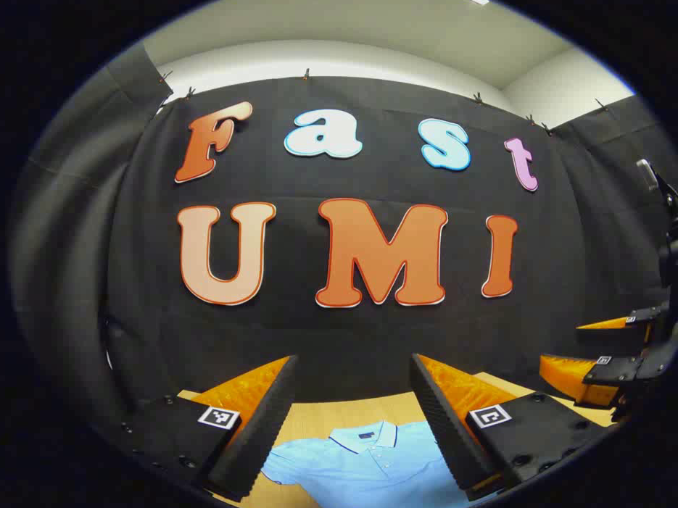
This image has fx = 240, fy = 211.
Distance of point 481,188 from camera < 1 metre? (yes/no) yes
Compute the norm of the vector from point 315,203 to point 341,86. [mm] It comes to 513 millimetres.
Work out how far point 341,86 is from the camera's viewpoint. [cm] Estimated at 60 centimetres.
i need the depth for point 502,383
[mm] About 528 millimetres.
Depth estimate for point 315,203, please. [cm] I'd say 58 centimetres.
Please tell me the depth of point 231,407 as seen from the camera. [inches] Roughly 3 inches.
